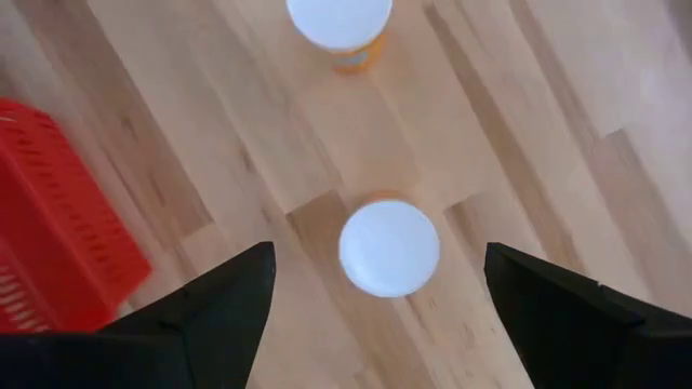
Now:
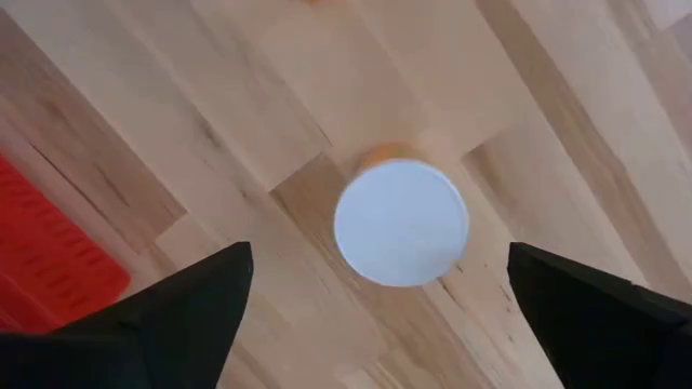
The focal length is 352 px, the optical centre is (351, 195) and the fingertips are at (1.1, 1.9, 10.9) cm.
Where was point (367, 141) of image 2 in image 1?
[370, 185]
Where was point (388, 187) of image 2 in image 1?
[384, 217]
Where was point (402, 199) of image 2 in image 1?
[393, 228]
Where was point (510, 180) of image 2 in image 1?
[481, 234]
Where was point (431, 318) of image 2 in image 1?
[402, 342]
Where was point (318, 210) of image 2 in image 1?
[322, 234]
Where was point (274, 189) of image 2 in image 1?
[290, 213]
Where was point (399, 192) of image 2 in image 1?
[391, 223]
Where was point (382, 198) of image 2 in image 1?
[378, 225]
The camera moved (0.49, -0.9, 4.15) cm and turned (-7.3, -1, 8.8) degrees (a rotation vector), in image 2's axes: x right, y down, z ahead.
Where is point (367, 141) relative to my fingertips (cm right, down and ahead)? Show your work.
Same point in image 1: (370, 185)
Lens distortion: small
Without the rotation = (370, 185) rotated by (7.3, 1, -8.8) degrees = (371, 137)
Disparity in x = 371 - 367 = 4 px, too small to triangulate
Estimated depth ~ 17.5 cm
Right of the camera = (x - centre x) * depth / focal length = (367 - 351) * 17.5 / 352 = 0.8 cm
Down from the camera = (y - centre y) * depth / focal length = (141 - 195) * 17.5 / 352 = -2.7 cm
Offset = (right, down, depth) - fingertips = (0.8, -2.7, 17.5) - (1.1, 1.9, 10.9) = (-0.3, -4.6, 6.6) cm
Between the fingers? no
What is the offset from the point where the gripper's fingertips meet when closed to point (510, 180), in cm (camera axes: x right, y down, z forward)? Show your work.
Same point in image 1: (481, 234)
Lens distortion: small, but the parallax is too slight for a reliable depth
Estimated depth ~ 17.6 cm
Right of the camera = (x - centre x) * depth / focal length = (510 - 351) * 17.6 / 352 = 8.0 cm
Down from the camera = (y - centre y) * depth / focal length = (180 - 195) * 17.6 / 352 = -0.8 cm
Offset = (right, down, depth) - fingertips = (8.0, -0.8, 17.6) - (1.1, 1.9, 10.9) = (6.9, -2.7, 6.7) cm
Between the fingers? no
